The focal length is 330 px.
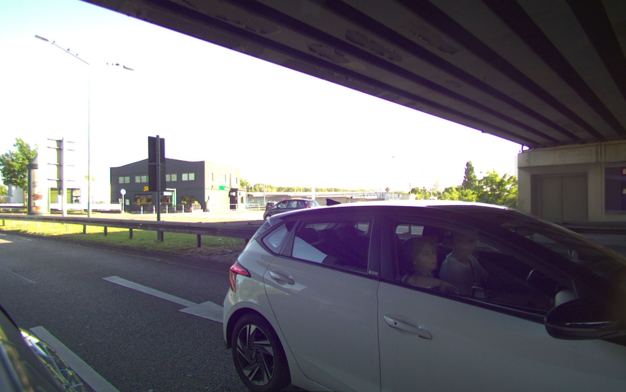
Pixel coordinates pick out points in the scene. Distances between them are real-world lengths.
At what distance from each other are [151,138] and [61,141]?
14.6 metres

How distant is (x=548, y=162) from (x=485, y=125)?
25.7 ft

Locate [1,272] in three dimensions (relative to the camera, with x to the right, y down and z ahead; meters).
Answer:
(-6.76, 1.67, 7.16)

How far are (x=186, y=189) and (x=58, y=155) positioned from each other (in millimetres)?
27559

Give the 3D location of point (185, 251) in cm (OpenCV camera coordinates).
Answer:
(-327, 145, 867)

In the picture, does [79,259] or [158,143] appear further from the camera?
[158,143]

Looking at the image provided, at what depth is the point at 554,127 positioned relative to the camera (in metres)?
16.5

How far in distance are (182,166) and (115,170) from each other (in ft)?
40.7

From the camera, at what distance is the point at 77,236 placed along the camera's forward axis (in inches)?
518

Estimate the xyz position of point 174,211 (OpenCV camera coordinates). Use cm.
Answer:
(-1849, 222, 4518)

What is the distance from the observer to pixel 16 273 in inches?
281

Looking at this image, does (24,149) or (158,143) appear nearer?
(158,143)

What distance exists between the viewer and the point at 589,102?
12548mm

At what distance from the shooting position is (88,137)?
19.2m

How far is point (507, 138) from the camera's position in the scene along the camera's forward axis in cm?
1895

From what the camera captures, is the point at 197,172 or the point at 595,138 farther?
the point at 197,172

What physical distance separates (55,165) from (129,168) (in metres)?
33.8

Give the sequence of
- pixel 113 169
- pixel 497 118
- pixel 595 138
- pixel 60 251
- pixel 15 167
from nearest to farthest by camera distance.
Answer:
pixel 60 251
pixel 497 118
pixel 595 138
pixel 15 167
pixel 113 169

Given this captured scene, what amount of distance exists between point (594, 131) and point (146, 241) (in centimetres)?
2503

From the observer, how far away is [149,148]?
10930mm

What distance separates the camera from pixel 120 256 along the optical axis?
905 centimetres

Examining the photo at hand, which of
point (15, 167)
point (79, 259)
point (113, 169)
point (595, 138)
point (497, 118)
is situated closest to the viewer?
point (79, 259)

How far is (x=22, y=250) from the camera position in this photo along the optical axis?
35.8 feet
